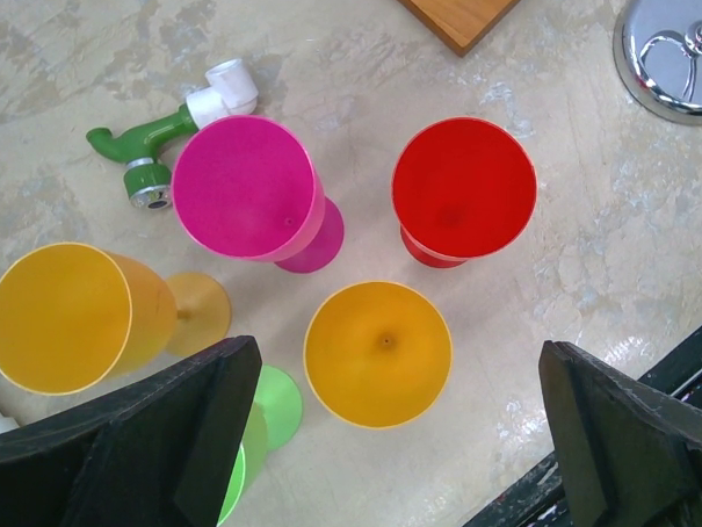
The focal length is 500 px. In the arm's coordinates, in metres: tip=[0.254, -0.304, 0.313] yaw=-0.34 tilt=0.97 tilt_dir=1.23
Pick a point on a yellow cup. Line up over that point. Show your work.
Yellow cup: at (86, 315)
Going straight down, the gripper lands at: (408, 339)
Offset right in the picture: about -0.216 m
Offset up in the picture: about 0.015 m
Picture right, in the arm's axes = (cos(yaw), sin(yaw)) = (cos(-0.34), sin(-0.34)) = (0.943, -0.333)
Picture up, in the arm's axes = (-sin(yaw), cos(yaw)) = (0.333, 0.943)
Move = offset right * picture right + offset up * picture up = -0.216 * (0.943, -0.333) + 0.015 * (0.333, 0.943) = (-0.199, 0.086) m
Goal = tip + move = (0.254, -0.304) + (-0.199, 0.086) = (0.055, -0.218) m
Length of the move = sqrt((-0.199)^2 + 0.086^2) = 0.217 m
Already lined up (within 0.02 m)? 0.217 >= 0.02, so no
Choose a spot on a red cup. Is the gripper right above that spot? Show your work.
Red cup: at (465, 175)
Going straight down, the gripper lands at: (408, 339)
Offset right in the picture: about 0.038 m
Offset up in the picture: about 0.111 m
Picture right, in the arm's axes = (cos(yaw), sin(yaw)) = (cos(-0.34), sin(-0.34)) = (0.943, -0.333)
Picture up, in the arm's axes = (-sin(yaw), cos(yaw)) = (0.333, 0.943)
Move = offset right * picture right + offset up * picture up = 0.038 * (0.943, -0.333) + 0.111 * (0.333, 0.943) = (0.073, 0.092) m
Goal = tip + move = (0.254, -0.304) + (0.073, 0.092) = (0.327, -0.212) m
Length of the move = sqrt(0.073^2 + 0.092^2) = 0.117 m
Lined up (within 0.02 m)? 0.117 >= 0.02, so no
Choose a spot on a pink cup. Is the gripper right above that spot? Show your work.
Pink cup: at (258, 214)
Going straight down, the gripper lands at: (408, 339)
Offset right in the picture: about -0.113 m
Offset up in the picture: about 0.091 m
Picture right, in the arm's axes = (cos(yaw), sin(yaw)) = (cos(-0.34), sin(-0.34)) = (0.943, -0.333)
Picture up, in the arm's axes = (-sin(yaw), cos(yaw)) = (0.333, 0.943)
Move = offset right * picture right + offset up * picture up = -0.113 * (0.943, -0.333) + 0.091 * (0.333, 0.943) = (-0.076, 0.123) m
Goal = tip + move = (0.254, -0.304) + (-0.076, 0.123) = (0.178, -0.181) m
Length of the move = sqrt((-0.076)^2 + 0.123^2) = 0.145 m
Lined up (within 0.02 m)? 0.145 >= 0.02, so no
